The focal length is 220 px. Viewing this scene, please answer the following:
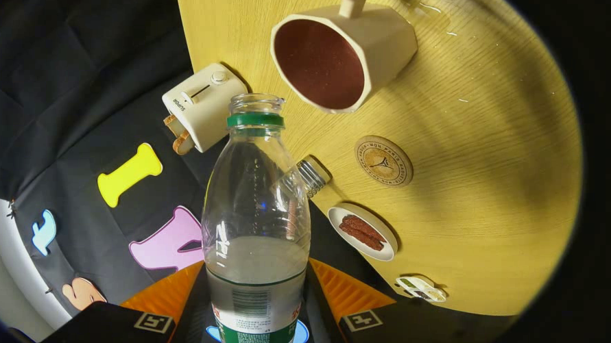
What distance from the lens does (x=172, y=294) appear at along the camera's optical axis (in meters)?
0.081

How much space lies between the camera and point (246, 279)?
95mm

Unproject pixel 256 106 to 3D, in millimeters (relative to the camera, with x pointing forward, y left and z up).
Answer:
(108, 24, 38)

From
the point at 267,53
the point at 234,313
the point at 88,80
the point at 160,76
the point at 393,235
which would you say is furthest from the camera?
the point at 160,76

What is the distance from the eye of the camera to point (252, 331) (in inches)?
3.83

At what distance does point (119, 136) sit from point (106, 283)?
69.3cm

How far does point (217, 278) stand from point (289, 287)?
0.039 meters

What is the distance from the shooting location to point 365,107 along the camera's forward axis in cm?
27.5

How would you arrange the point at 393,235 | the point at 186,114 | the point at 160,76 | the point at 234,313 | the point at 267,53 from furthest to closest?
the point at 160,76
the point at 393,235
the point at 186,114
the point at 267,53
the point at 234,313

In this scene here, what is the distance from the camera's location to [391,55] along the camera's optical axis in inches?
4.87

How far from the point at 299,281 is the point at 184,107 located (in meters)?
0.396

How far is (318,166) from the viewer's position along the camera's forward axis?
0.464m

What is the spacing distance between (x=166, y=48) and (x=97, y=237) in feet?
3.149

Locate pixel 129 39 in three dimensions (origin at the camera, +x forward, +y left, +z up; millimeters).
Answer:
(515, 636, 607)

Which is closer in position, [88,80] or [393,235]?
[393,235]

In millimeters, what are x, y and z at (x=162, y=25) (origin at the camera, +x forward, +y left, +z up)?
(581, 531, 696)

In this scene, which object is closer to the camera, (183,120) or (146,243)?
(183,120)

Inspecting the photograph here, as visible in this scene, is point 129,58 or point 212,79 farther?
point 129,58

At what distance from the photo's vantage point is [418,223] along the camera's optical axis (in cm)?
35.6

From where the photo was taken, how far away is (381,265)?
1.985ft

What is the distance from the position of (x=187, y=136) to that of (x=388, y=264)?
650mm

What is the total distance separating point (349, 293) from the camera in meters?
0.097

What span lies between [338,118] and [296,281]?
27.7cm
